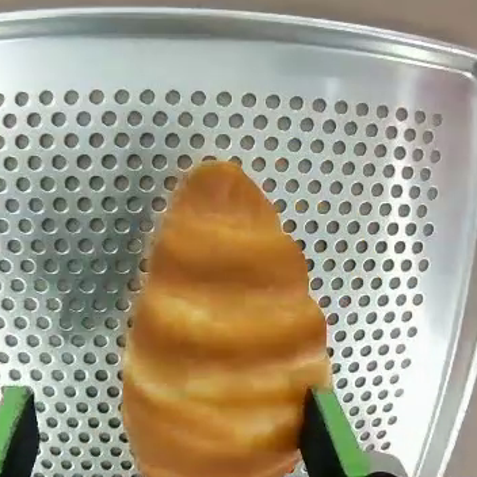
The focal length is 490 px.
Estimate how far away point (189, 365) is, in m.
0.13
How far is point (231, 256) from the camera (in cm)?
13.3
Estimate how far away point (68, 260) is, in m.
0.16
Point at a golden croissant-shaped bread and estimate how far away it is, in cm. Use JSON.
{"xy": [225, 355], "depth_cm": 13.1}
